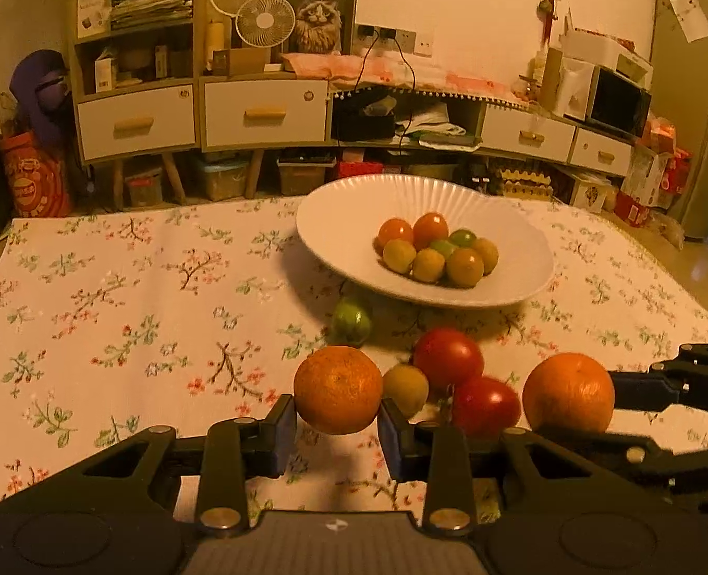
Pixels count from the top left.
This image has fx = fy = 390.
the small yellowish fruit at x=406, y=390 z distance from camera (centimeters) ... 19.6
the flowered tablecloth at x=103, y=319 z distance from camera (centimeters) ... 23.1
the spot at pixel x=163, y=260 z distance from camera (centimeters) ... 29.2
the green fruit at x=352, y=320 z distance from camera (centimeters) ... 23.4
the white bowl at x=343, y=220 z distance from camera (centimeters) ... 33.1
